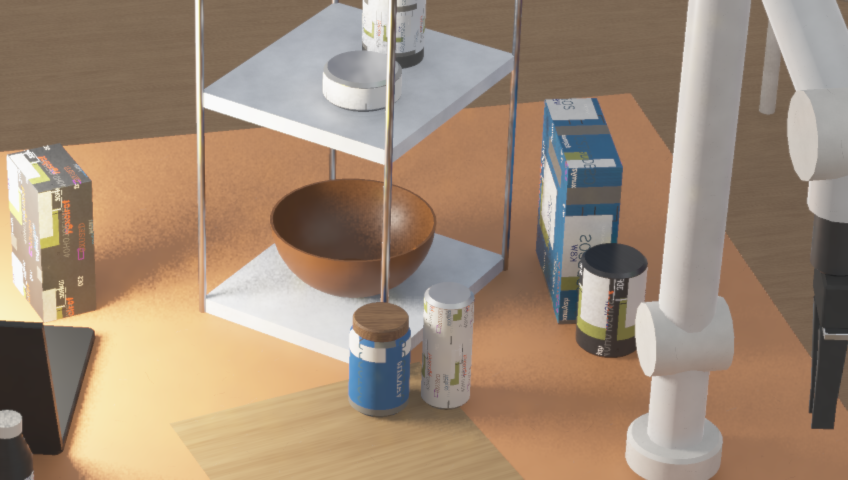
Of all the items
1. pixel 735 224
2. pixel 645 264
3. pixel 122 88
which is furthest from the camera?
pixel 122 88

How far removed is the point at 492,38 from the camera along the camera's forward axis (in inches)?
202.82

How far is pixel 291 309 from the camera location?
3.12 m

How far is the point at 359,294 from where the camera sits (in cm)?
311.2

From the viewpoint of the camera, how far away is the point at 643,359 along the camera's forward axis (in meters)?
2.85

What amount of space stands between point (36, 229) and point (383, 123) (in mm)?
415

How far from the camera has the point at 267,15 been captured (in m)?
5.21

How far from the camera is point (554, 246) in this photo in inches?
124.01

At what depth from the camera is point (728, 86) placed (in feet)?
8.71

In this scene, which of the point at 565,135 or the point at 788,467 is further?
the point at 565,135

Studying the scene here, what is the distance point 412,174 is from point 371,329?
1.801 feet

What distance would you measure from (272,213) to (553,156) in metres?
0.33

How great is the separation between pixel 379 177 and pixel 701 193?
0.78 metres

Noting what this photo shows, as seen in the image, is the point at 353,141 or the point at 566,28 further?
the point at 566,28

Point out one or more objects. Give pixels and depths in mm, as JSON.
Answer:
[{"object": "bowl", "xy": [349, 235], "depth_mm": 3230}]

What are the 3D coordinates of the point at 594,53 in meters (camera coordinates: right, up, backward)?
(0.314, 0.343, -5.111)

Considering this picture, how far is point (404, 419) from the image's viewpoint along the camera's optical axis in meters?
2.97

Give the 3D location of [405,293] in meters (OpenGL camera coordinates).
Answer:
(-0.021, -0.061, -3.159)
